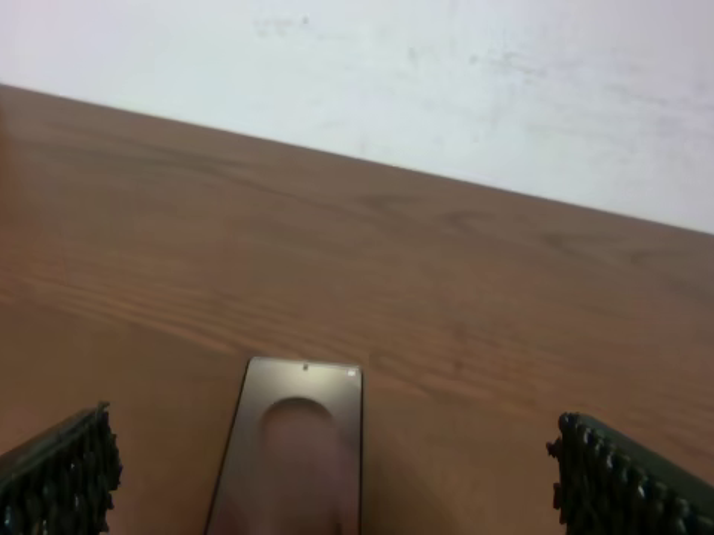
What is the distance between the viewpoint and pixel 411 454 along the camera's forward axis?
0.29 m

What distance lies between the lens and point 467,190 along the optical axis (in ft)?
1.94

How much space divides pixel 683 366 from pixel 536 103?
31.8 cm

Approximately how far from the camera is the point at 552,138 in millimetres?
576

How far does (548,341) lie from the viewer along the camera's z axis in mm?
395

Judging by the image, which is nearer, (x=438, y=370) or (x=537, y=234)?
(x=438, y=370)

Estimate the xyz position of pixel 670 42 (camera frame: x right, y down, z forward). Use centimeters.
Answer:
(32.7, -23.5, 50.5)

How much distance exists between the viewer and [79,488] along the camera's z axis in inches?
3.15

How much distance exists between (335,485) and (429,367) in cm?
11.5

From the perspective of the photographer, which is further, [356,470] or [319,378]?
[319,378]

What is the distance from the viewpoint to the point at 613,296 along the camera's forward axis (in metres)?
0.47

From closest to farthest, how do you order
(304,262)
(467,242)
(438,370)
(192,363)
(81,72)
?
(192,363), (438,370), (304,262), (467,242), (81,72)

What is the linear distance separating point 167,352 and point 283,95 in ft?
1.22

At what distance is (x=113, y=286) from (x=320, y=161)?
12.00 inches

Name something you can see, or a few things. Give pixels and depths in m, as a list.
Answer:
- phone (290, 455): 0.277 m
- white wall (466, 75): 0.545 m

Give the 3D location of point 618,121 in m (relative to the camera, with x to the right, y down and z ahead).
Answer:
(0.299, -0.168, 0.555)

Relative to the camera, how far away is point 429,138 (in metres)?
0.59

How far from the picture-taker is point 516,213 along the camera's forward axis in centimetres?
57.1
